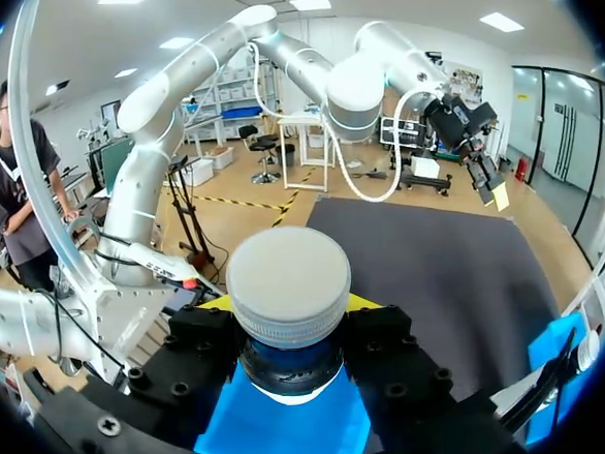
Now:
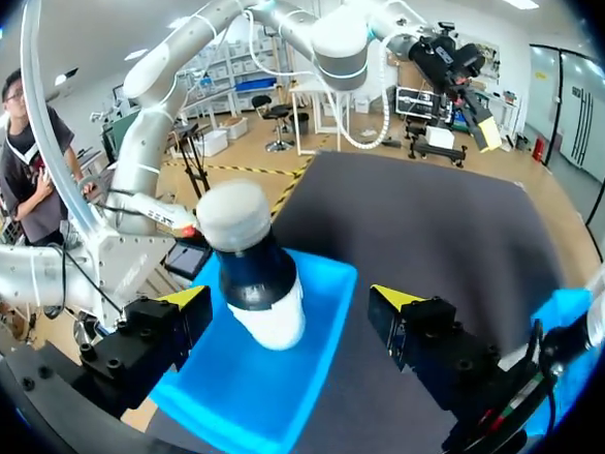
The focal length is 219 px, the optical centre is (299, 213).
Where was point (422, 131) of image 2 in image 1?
[407, 162]
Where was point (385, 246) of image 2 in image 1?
[395, 300]
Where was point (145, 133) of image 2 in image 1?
[140, 174]
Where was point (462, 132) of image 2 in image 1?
[446, 161]
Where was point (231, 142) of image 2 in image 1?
[217, 171]
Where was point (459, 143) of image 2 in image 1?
[445, 172]
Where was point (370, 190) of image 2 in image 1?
[374, 241]
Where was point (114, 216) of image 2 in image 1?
[108, 265]
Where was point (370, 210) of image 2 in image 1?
[377, 263]
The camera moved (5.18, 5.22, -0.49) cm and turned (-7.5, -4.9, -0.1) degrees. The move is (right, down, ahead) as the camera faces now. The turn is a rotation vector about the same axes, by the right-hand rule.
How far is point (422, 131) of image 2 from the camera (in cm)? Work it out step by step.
Same point in image 1: (407, 162)
Lens distortion: too large to triangulate
Depth by eye ≈ 232.7 cm
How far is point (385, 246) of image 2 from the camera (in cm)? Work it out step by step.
Same point in image 1: (395, 300)
Lens distortion: too large to triangulate
Depth by eye ≈ 33.3 cm
